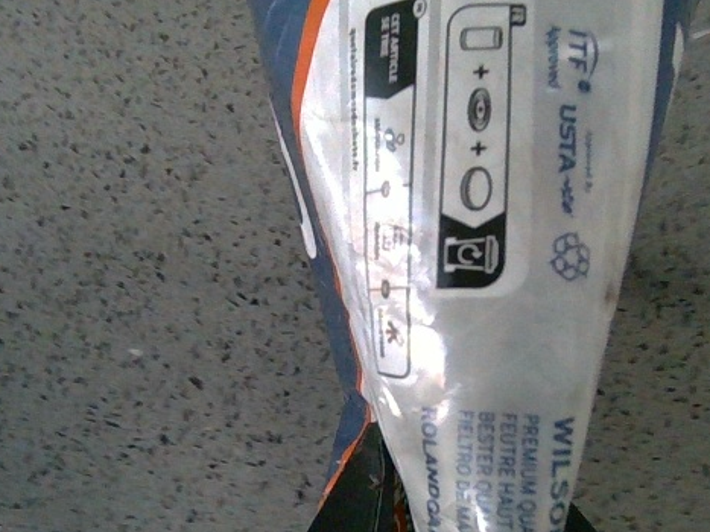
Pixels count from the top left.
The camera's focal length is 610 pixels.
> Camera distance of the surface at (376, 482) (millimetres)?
77
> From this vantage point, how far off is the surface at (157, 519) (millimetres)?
155
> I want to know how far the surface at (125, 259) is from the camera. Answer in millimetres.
166
